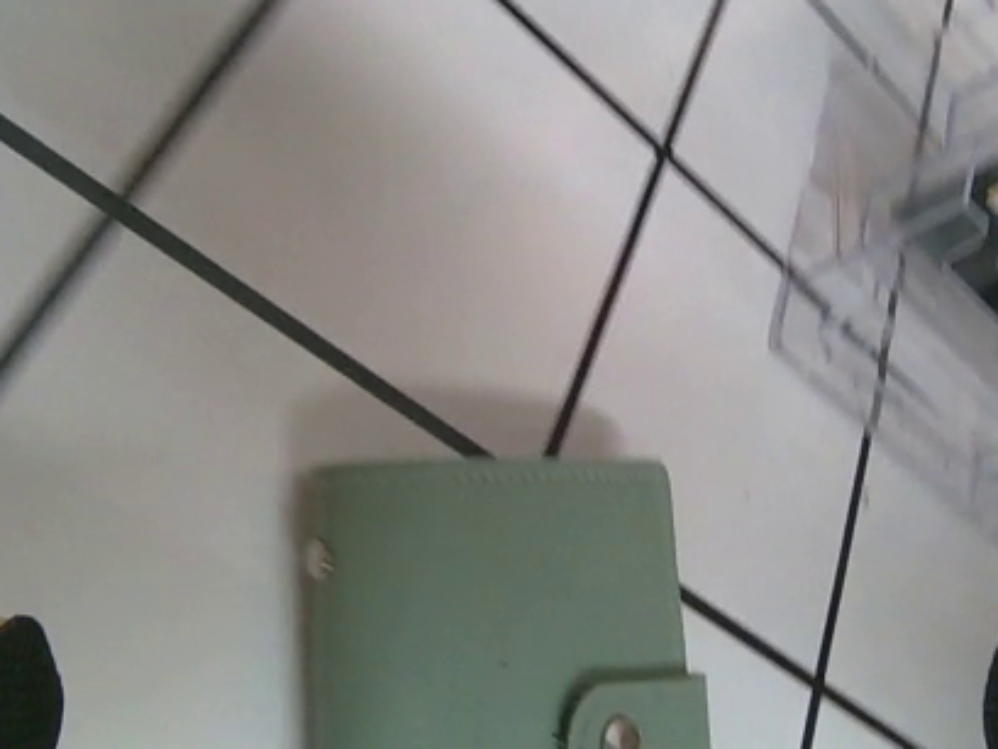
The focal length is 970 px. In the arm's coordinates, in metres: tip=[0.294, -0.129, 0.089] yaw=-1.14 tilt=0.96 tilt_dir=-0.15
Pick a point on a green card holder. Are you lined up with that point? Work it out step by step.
Green card holder: at (508, 711)
Going straight down, the gripper lands at: (205, 641)
Offset right in the image ≈ 0.046 m
Offset up in the image ≈ -0.011 m
Image right, in the arm's axes = (cos(yaw), sin(yaw)) = (cos(-1.14), sin(-1.14)) = (0.418, -0.909)
Image up, in the arm's axes = (-sin(yaw), cos(yaw)) = (0.909, 0.418)
Move = offset right × image right + offset up × image up = 0.046 × (0.418, -0.909) + (-0.011) × (0.909, 0.418) = (0.009, -0.046) m
Goal = tip + move = (0.294, -0.129) + (0.009, -0.046) = (0.303, -0.175) m
Distance to move = √(0.009² + (-0.046)²) = 0.047 m
Lined up (within 0.02 m)? 0.047 ≥ 0.02, so no
